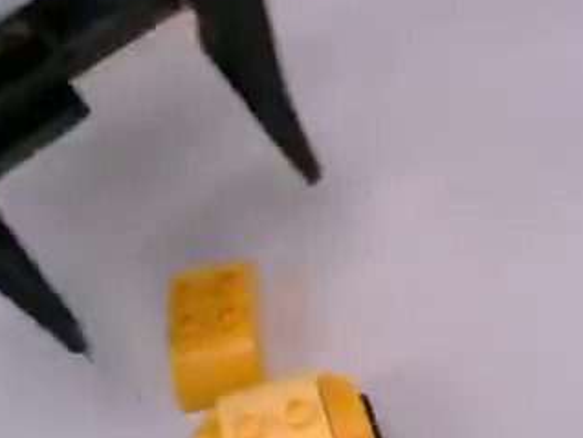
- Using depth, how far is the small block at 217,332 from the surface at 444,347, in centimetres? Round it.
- 8 centimetres
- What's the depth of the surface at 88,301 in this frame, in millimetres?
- 313 millimetres
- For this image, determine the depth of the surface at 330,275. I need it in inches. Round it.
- 12 inches
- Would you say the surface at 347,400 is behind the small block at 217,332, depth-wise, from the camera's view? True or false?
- false
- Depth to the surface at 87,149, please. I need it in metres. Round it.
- 0.39 metres
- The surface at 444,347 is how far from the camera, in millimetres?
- 263 millimetres
